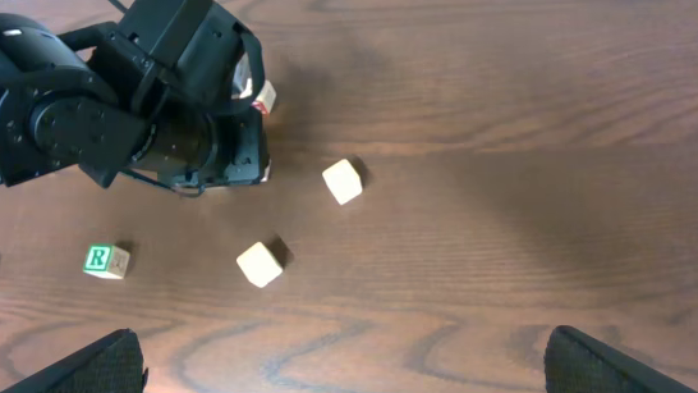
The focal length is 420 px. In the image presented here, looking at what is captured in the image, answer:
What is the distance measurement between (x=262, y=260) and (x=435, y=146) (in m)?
0.222

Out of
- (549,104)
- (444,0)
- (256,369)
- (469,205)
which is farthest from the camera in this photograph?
(444,0)

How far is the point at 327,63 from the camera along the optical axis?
0.531 m

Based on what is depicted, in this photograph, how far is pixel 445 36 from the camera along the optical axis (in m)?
0.521

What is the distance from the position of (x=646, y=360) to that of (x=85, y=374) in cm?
42.3

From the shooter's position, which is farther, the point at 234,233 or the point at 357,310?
the point at 234,233

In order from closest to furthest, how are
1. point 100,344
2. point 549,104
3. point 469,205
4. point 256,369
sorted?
point 100,344 → point 256,369 → point 469,205 → point 549,104

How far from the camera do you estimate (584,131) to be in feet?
1.459

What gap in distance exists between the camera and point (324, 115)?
1.637ft

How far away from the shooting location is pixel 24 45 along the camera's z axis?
20.3 cm

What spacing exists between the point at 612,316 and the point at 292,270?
30.1 cm

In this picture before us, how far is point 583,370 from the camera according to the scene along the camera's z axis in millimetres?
78

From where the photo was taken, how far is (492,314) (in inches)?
15.13

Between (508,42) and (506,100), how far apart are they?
83 mm

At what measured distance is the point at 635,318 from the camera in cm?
36.6

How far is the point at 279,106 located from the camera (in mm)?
515

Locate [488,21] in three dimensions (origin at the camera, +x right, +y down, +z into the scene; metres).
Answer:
(0.172, -0.216, 0.521)

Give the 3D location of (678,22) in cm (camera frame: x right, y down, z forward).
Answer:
(37.2, -19.6, 48.1)

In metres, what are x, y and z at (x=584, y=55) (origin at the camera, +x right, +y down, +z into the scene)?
(0.268, -0.160, 0.481)

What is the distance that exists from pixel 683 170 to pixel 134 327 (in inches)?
22.74

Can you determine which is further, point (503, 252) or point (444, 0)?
point (444, 0)

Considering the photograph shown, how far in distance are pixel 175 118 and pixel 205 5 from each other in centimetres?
7.5

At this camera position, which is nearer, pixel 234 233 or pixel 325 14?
pixel 234 233
